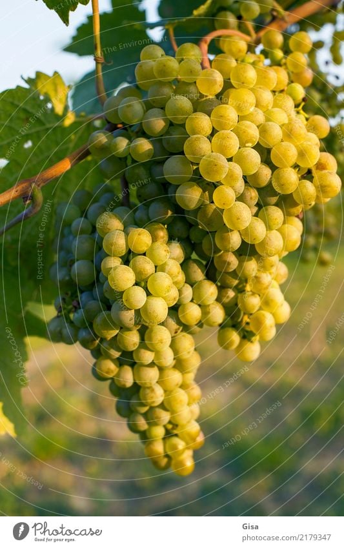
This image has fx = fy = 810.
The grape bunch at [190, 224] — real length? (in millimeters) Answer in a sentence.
It measures roughly 209 millimetres.

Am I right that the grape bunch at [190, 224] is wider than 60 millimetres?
Yes

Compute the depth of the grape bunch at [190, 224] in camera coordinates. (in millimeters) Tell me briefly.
Around 391 millimetres.

